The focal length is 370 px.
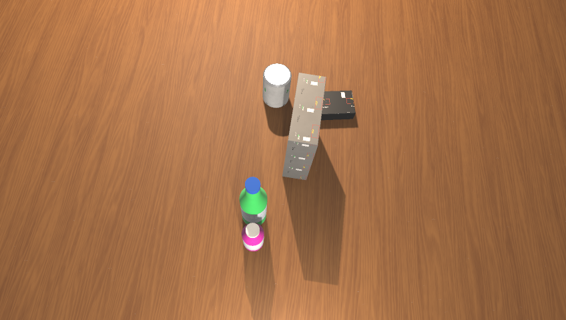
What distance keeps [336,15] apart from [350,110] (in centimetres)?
37.5

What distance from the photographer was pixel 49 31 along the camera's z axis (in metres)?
1.112

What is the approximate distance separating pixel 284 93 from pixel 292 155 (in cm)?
22.7

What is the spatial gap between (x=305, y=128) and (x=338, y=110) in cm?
26.2

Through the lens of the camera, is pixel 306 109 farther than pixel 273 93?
No

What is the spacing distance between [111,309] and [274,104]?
0.635 m

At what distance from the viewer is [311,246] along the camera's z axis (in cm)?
90.8

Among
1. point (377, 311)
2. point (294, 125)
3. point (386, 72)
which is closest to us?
point (294, 125)

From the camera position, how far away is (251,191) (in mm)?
713

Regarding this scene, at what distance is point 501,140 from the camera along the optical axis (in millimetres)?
1055

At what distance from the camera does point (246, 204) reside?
77.8cm

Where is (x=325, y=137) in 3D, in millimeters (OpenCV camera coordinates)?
(116, -63, 1027)

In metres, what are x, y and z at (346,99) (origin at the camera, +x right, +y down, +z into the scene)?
(0.175, -0.169, 1.038)

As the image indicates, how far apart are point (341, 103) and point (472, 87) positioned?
1.376 ft

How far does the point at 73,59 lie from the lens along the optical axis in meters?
1.078

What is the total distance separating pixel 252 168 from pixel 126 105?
39.4 cm

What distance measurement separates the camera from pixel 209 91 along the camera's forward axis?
3.484ft

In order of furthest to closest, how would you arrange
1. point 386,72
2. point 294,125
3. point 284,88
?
point 386,72
point 284,88
point 294,125

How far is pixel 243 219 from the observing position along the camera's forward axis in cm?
90.7

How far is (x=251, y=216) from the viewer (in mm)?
825

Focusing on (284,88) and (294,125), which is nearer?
(294,125)

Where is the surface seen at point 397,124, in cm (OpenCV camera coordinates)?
(32.3, -10.1, 105.6)
